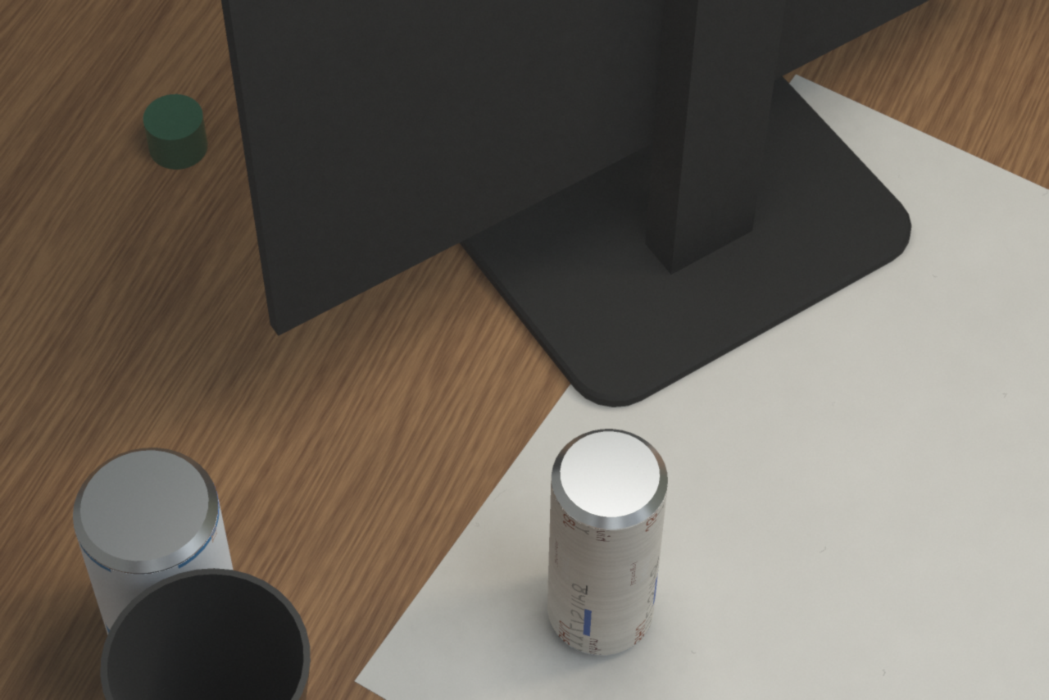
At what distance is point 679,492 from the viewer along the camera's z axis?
119.2 centimetres

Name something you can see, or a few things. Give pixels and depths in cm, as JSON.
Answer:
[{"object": "can", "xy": [605, 540], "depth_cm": 103.9}, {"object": "monitor", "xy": [537, 114], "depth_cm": 111.8}]

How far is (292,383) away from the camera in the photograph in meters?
1.229

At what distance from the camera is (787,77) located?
1.350m

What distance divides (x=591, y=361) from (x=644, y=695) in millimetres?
192

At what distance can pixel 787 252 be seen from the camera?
1.266 m

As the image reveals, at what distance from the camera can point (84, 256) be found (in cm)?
127.5

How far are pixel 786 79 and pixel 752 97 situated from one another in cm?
18.7

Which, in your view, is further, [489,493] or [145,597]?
[489,493]

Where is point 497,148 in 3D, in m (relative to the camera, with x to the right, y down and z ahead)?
(-0.013, -0.098, 1.120)

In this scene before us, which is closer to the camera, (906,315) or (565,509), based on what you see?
(565,509)

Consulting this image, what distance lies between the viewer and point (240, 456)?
1.203 meters

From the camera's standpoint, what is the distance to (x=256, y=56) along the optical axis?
3.169 feet

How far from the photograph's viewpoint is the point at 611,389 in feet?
3.986

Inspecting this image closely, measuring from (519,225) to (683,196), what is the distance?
0.371 ft

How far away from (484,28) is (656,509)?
0.231 m

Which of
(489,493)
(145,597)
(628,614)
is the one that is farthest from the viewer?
(489,493)

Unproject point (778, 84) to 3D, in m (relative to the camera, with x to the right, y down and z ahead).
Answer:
(0.147, -0.154, 1.334)
